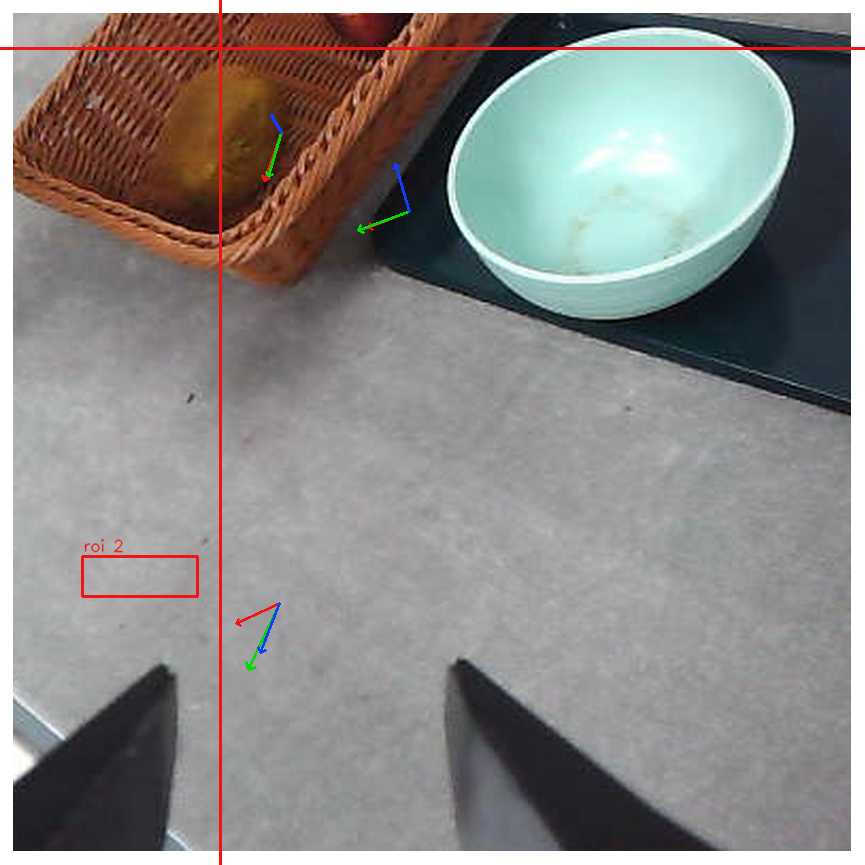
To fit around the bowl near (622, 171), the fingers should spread 11.8 cm.
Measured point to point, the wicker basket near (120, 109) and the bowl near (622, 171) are 27.1 cm apart.
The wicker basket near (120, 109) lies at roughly 52.2 cm from the camera.
